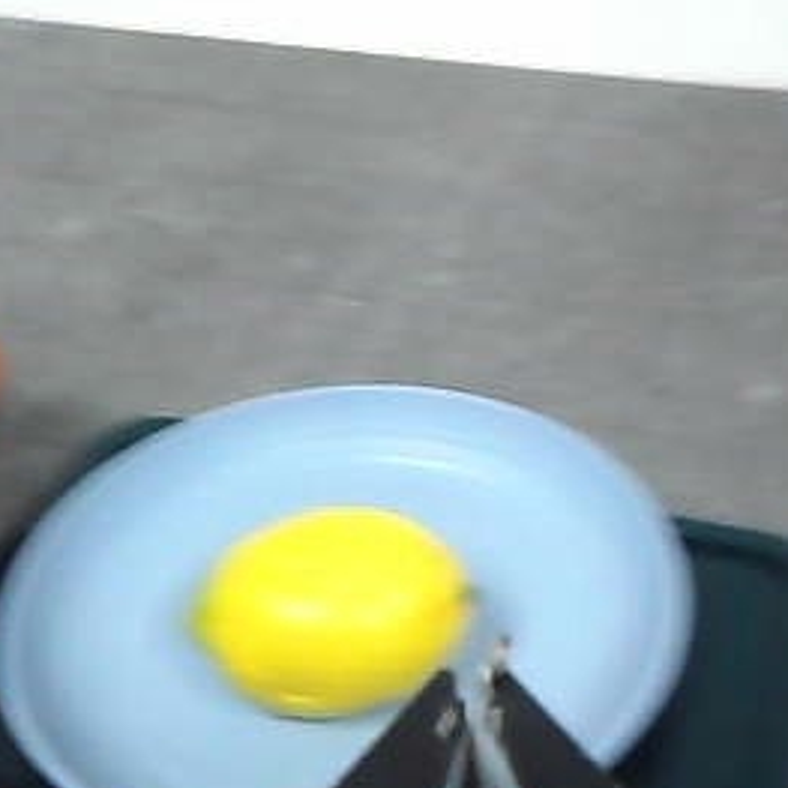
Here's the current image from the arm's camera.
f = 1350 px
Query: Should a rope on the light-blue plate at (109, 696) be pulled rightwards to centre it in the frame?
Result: Yes.
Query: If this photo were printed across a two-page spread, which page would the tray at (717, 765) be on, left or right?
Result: Right.
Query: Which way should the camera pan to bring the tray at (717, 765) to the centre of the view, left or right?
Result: Right.
